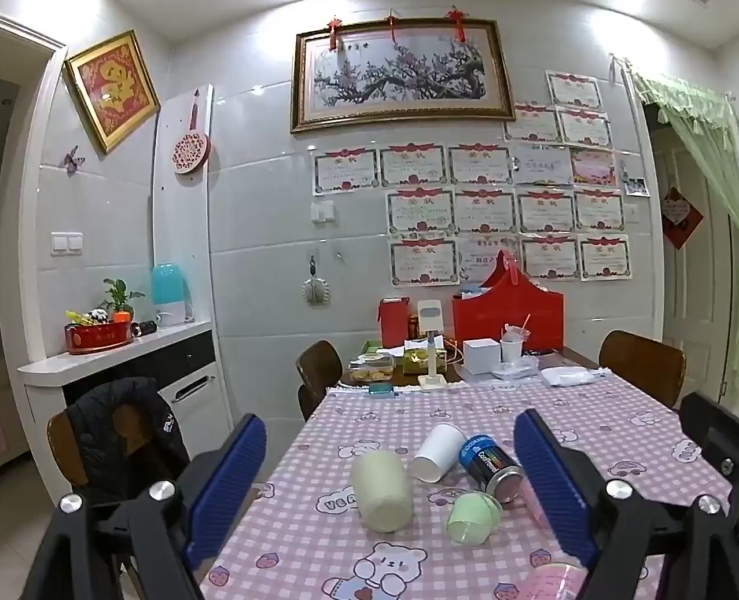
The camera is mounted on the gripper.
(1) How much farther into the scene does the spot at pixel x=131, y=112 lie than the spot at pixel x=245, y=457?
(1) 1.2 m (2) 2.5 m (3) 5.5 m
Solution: 1
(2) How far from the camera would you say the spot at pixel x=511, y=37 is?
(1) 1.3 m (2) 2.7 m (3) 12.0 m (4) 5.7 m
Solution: 1
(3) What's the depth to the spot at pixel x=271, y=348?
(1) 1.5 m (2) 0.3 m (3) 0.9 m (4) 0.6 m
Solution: 1
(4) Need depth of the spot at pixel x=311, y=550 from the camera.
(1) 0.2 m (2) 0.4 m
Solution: 2
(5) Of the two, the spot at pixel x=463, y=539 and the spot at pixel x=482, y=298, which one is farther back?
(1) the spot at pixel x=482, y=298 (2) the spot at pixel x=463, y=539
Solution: 1
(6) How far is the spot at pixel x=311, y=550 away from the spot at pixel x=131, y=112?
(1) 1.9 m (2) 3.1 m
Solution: 1
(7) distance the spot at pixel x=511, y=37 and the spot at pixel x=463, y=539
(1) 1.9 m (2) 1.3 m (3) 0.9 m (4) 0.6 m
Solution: 1
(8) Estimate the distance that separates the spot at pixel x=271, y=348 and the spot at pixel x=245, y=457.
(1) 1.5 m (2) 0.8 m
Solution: 1
